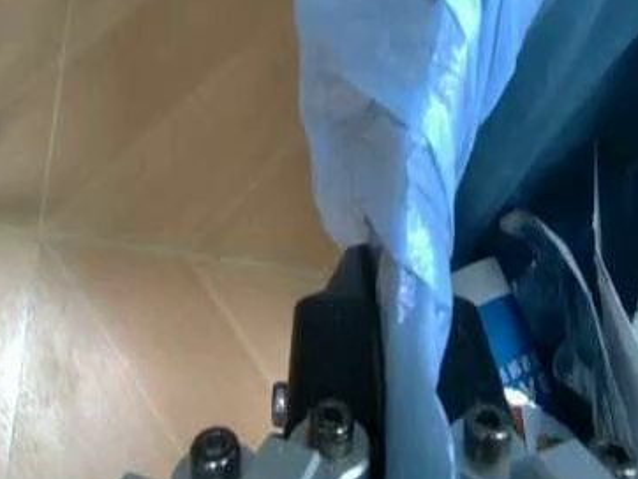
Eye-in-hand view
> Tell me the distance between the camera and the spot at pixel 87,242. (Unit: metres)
0.787
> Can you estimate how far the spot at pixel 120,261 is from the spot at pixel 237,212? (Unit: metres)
0.170
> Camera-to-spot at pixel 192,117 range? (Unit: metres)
0.863
